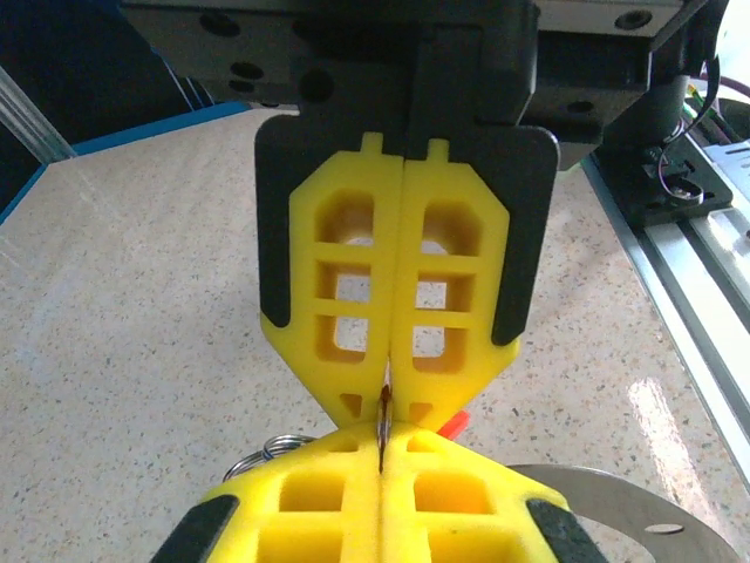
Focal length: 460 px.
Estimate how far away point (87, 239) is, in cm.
52.1
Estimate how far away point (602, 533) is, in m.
0.219
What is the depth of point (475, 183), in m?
0.077
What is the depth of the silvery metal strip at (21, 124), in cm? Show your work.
Actual size ≈ 5.1 cm
Edge pixels: (12, 133), (38, 110)
Apparent size = sqrt((38 - 12)^2 + (133 - 110)^2) = 35 px
Depth = focal length * actual size / apparent size = 460 * 5.1 / 35 = 67.0 cm
